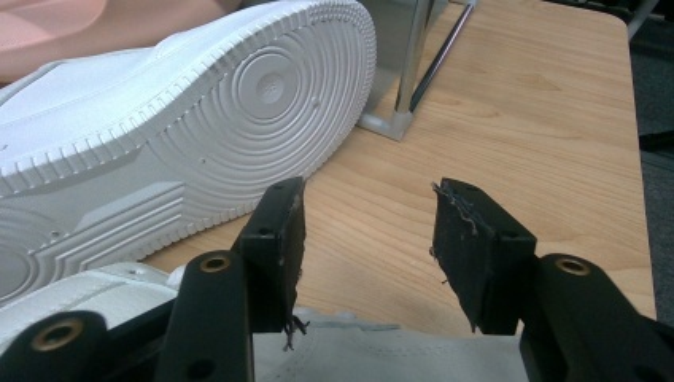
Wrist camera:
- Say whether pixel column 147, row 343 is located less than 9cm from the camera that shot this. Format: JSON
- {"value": true}
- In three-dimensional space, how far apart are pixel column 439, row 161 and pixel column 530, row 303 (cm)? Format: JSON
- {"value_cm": 19.1}
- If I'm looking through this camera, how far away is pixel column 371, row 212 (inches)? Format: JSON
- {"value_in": 8.9}
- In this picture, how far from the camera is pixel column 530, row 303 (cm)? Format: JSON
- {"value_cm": 7.2}
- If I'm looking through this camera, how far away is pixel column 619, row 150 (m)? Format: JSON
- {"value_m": 0.267}
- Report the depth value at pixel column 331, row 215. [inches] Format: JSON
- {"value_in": 8.8}
